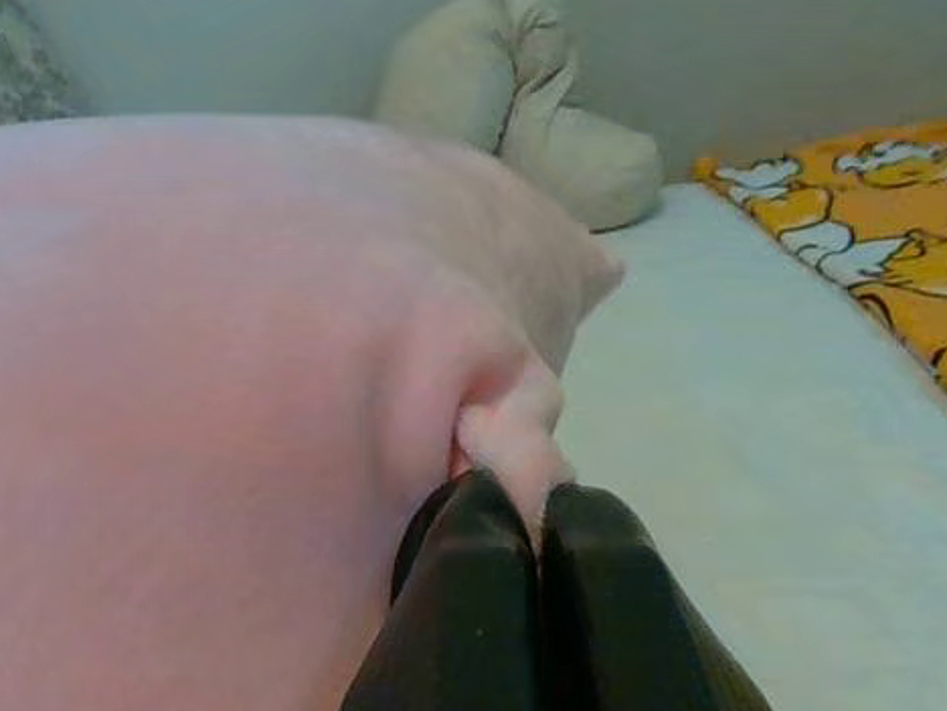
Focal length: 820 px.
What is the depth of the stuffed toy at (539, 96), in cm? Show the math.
True size ≈ 34.2 cm
Edge pixels: (410, 30), (660, 157)
Size in pixels = √((660 − 410)² + (157 − 30)²) = 280 px
Depth = focal length × true size / size in pixels = 820 × 34.2 / 280 = 100.2 cm
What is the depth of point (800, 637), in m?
0.402
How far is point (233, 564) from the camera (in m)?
0.094
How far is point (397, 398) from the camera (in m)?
0.108
